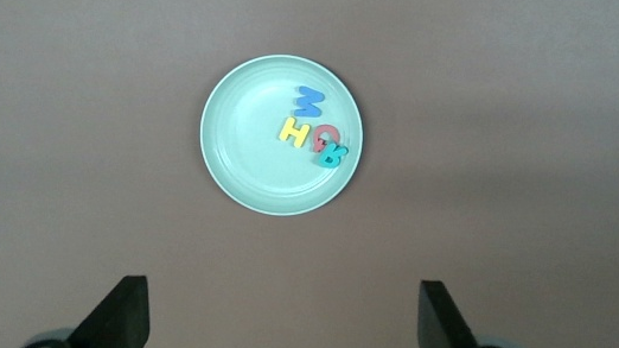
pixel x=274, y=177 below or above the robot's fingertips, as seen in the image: above
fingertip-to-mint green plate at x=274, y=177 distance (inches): 16.9
